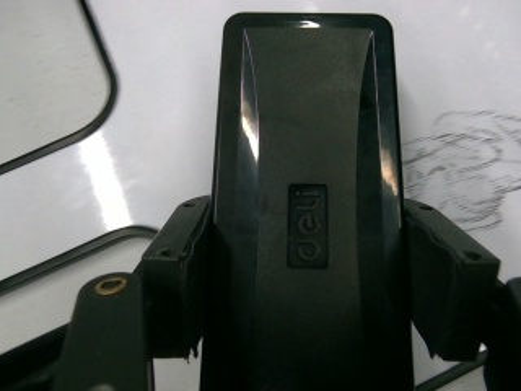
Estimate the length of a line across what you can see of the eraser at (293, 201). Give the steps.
Actual span ≈ 4.2 cm
Edge pixels: (212, 201), (401, 201)
Span in the image = 401 - 212 = 189 px
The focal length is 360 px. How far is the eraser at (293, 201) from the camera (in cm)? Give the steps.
Distance from the camera = focal length * actual span / span in the image = 360 * 4.2 / 189 = 8.0 cm
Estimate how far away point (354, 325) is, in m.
0.071
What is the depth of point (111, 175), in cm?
12.2
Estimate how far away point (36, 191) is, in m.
0.121
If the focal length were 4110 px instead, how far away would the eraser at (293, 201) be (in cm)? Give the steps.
Distance from the camera = focal length * actual span / span in the image = 4110 * 4.2 / 189 = 91.3 cm
